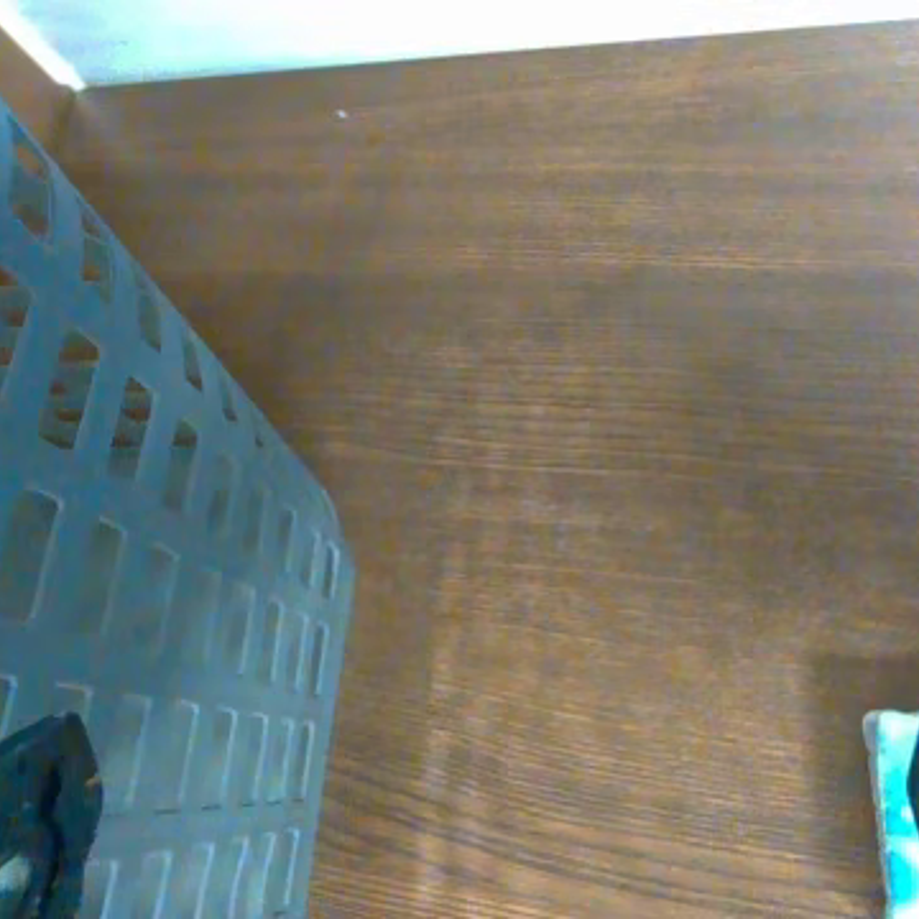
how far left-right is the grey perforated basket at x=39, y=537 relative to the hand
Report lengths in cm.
9.3 cm left
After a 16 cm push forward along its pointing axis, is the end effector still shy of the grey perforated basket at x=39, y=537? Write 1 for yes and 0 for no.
0
